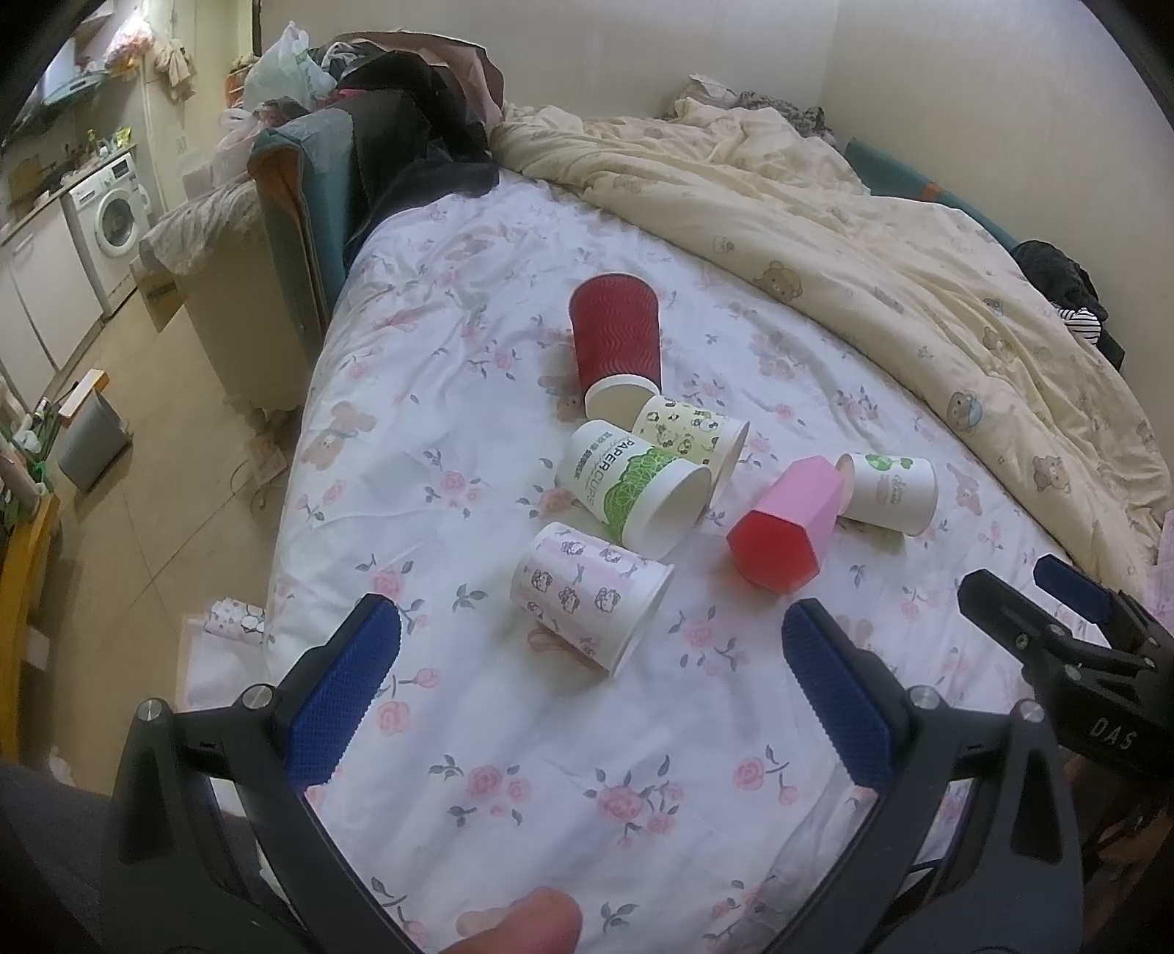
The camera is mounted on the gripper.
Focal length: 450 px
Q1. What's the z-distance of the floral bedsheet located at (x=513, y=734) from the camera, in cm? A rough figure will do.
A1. Around 21 cm.

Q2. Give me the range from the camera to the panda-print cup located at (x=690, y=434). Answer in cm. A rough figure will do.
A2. Maybe 30 cm.

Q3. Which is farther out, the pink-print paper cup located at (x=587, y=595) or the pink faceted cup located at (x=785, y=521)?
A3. It's the pink faceted cup.

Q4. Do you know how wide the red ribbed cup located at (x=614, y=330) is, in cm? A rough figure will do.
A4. Maybe 8 cm.

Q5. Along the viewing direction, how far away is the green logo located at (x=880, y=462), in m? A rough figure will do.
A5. The green logo located at (x=880, y=462) sits about 0.31 m away.

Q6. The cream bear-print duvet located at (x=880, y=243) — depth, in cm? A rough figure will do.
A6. 65 cm or so.

